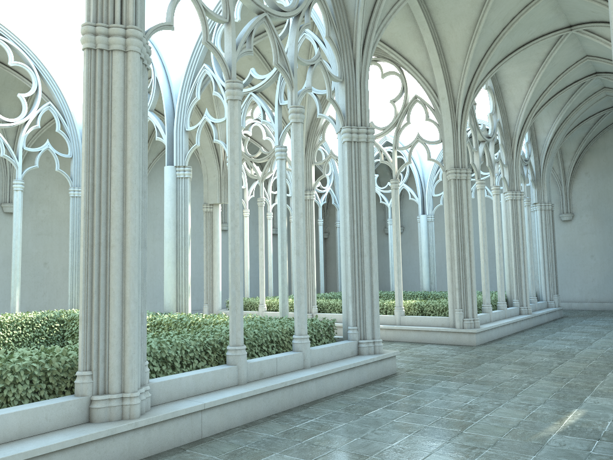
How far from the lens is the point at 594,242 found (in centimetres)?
2210

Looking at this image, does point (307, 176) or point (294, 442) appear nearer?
point (294, 442)

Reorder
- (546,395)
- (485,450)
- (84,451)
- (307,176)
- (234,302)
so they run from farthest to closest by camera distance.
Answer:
(307,176), (546,395), (234,302), (485,450), (84,451)

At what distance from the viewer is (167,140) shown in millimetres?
11748

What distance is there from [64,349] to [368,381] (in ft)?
14.6

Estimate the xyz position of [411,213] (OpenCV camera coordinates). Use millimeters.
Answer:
(5376, -842, 27163)

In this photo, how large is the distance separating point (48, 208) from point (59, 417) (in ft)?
48.1

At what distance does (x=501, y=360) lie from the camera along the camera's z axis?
982 cm

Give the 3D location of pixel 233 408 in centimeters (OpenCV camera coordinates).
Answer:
(-79, 194, 576)

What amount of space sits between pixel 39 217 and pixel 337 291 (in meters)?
12.5

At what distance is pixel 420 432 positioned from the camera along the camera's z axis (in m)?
5.42

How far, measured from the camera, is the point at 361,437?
5.30m

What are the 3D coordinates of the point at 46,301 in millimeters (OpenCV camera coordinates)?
(-8449, 2324, 17245)

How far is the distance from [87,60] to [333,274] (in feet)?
83.1

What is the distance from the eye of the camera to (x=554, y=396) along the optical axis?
6858 mm

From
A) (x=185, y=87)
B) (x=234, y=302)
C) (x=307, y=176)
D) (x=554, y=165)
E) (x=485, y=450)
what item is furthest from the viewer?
(x=554, y=165)

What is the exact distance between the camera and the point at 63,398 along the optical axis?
4.68 metres

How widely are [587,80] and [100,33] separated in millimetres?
16101

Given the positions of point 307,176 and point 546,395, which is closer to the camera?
point 546,395

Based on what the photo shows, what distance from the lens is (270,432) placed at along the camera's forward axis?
18.2 feet

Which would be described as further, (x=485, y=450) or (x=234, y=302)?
(x=234, y=302)

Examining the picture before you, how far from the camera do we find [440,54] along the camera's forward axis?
1221 cm

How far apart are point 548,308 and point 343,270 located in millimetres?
12515
